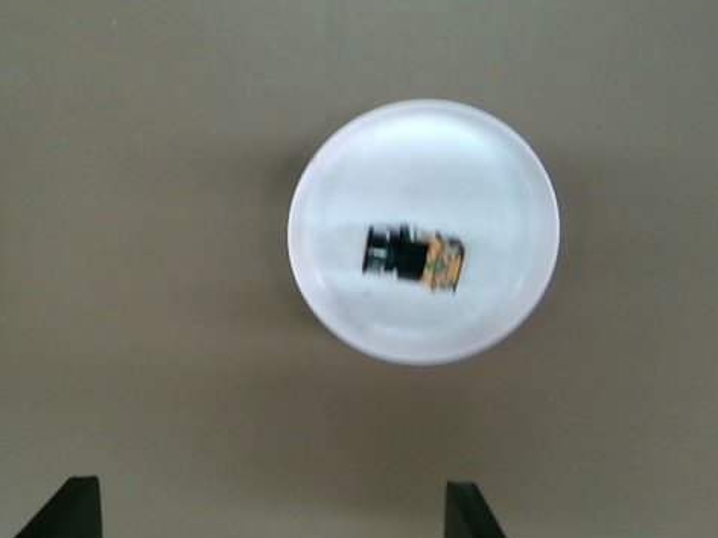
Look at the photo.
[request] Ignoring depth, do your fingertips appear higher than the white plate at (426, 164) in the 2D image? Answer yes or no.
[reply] No.
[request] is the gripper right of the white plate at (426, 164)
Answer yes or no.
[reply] no
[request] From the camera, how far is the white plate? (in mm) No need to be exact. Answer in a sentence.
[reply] The white plate lies at roughly 402 millimeters from the camera.
